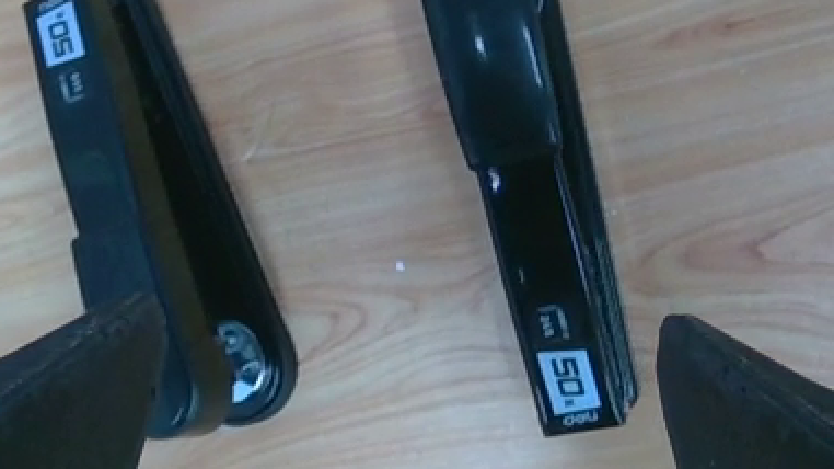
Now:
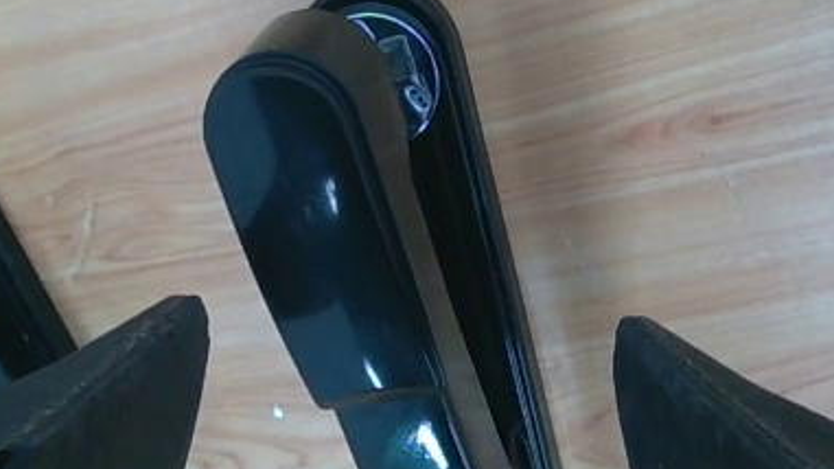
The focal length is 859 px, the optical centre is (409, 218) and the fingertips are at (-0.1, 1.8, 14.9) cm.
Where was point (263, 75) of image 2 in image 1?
out of view
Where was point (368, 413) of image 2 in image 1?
[503, 176]
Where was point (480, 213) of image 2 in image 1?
[567, 90]
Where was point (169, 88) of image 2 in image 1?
[342, 14]
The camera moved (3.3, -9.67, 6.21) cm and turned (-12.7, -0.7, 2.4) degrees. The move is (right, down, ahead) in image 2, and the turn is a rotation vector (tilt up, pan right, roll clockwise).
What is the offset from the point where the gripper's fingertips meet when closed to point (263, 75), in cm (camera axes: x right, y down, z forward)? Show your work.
Same point in image 1: out of view, so can't triangulate
Estimated depth ~ 13.0 cm
Right of the camera = (x - centre x) * depth / focal length = (263 - 409) * 13.0 / 859 = -2.2 cm
Down from the camera = (y - centre y) * depth / focal length = (75 - 218) * 13.0 / 859 = -2.2 cm
Offset = (right, down, depth) - fingertips = (-2.2, -2.2, 13.0) - (-0.1, 1.8, 14.9) = (-2.1, -4.0, -1.9) cm
Between the fingers? no
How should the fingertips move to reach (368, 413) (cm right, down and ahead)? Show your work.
Same point in image 1: (503, 176)
Lens distortion: small
Without the rotation = (503, 176) rotated by (12.7, 0.7, -2.4) degrees = (511, -25)
Disparity in y = -25 - 413 = -438 px
Pixels from centre = -25 - 218 = -243 px
Depth = (focal length * move down - pixels from centre * move ahead) / disparity = (859 * (-9.67) - (-243) * 6.21) / (-438) = (-8306.53 - (-1509.03)) / (-438) = -6797.5 / (-438) = 15.5 cm
Right of the camera = (x - centre x) * depth / focal length = (368 - 409) * 15.5 / 859 = -0.7 cm
Down from the camera = (y - centre y) * depth / focal length = (413 - 218) * 15.5 / 859 = 3.5 cm
Offset = (right, down, depth) - fingertips = (-0.7, 3.5, 15.5) - (-0.1, 1.8, 14.9) = (-0.6, 1.7, 0.6) cm
Between the fingers? maybe
